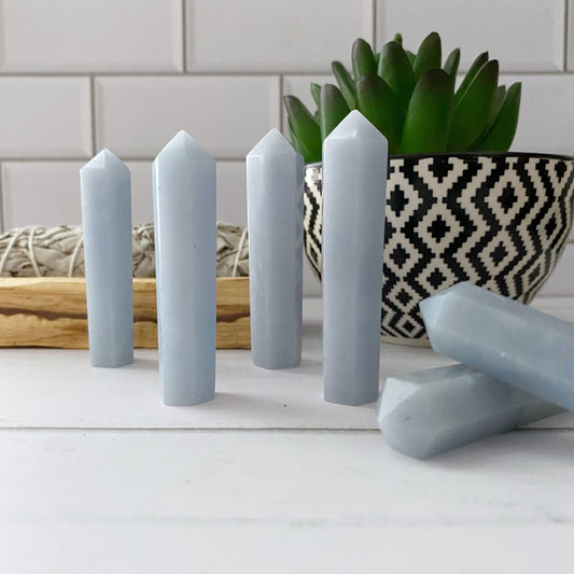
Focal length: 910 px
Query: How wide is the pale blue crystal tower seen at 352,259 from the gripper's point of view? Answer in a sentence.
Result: I'd put it at 2.0 cm.
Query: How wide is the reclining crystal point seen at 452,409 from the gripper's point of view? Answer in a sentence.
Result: I'd put it at 2.6 cm.
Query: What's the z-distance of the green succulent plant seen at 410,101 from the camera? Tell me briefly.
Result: Maybe 37.4 cm.
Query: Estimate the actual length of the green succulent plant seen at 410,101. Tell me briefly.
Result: Roughly 10.0 cm at its longest.
